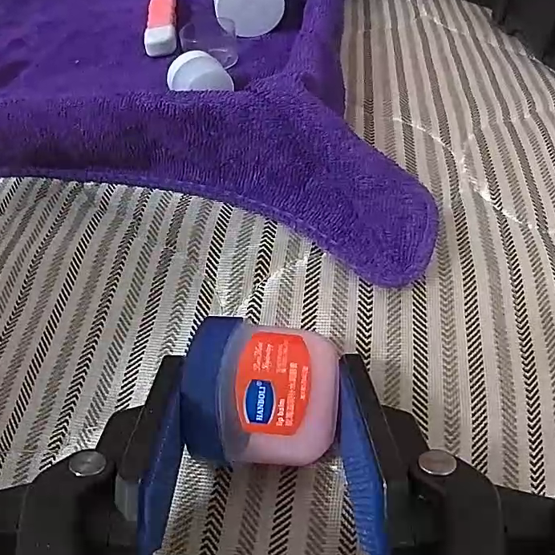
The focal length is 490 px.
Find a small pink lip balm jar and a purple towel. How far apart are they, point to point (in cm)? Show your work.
Small pink lip balm jar: pixel (258, 388), depth ≈ 10.6 cm
Purple towel: pixel (75, 103), depth ≈ 15.9 cm
Difference across the image ≈ 10.4 cm
Depth difference = 15.9 − 10.6 = 5.3 cm
Straight-line distance = √(difference across the image² + depth difference²) = √(10.4² + 5.3²) = 11.7 cm
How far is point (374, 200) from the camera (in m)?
0.138
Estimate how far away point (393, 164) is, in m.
0.142
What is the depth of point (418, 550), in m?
0.063
